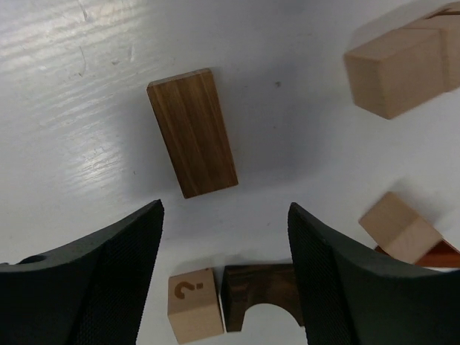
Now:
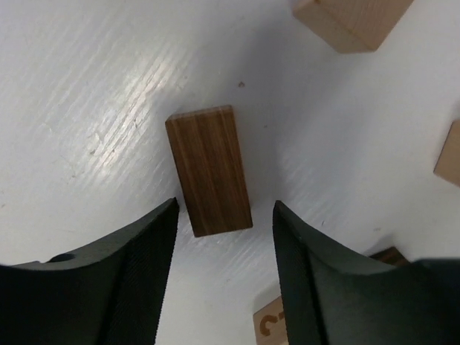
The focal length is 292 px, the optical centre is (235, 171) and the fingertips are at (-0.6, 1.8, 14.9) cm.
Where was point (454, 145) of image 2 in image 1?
[382, 208]
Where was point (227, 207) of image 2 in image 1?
[213, 167]
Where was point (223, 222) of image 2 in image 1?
[210, 182]
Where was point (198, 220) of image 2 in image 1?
[187, 182]
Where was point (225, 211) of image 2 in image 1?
[211, 171]
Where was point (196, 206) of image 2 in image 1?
[184, 170]
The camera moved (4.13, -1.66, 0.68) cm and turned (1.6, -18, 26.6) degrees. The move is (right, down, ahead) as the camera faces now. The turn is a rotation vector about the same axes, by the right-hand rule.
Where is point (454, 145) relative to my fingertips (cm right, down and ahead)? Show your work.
Match in image 1: (382, 208)
Lens distortion: small
Without the rotation = (382, 208) rotated by (-1.6, 18, -26.6) degrees = (525, 114)
Disparity in x = 525 - 454 = 71 px
Pixels from centre = 525 - 235 = 290 px
Depth = (focal length * move right - pixels from centre * move ahead) / disparity = (292 * 4.13 - 290 * 0.68) / 71 = (1205.96 - 197.2) / 71 = 1008.76 / 71 = 14.2 cm
Right of the camera ~ 10.8 cm
Down from the camera ~ -1.3 cm
From the fingertips = (right, down, depth) - fingertips = (10.8, -1.3, 14.2) - (-0.6, 1.8, 14.9) = (11.4, -3.1, -0.7) cm
Between the fingers? no
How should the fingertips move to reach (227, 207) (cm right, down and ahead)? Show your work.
Match in image 1: (213, 167)
Lens distortion: small
Without the rotation = (213, 167) rotated by (-1.6, 18, -26.6) degrees = (305, 164)
Disparity in x = 305 - 227 = 78 px
Pixels from centre = 305 - 235 = 70 px
Depth = (focal length * move right - pixels from centre * move ahead) / disparity = (292 * 4.13 - 70 * 0.68) / 78 = (1205.96 - 47.6) / 78 = 1158.36 / 78 = 14.9 cm
Right of the camera = (x - centre x) * depth / focal length = (227 - 235) * 14.9 / 292 = -0.4 cm
Down from the camera = (y - centre y) * depth / focal length = (207 - 171) * 14.9 / 292 = 1.8 cm
From the fingertips = (right, down, depth) - fingertips = (-0.4, 1.8, 14.9) - (-0.6, 1.8, 14.9) = (0.2, 0.0, 0.0) cm
Between the fingers? yes
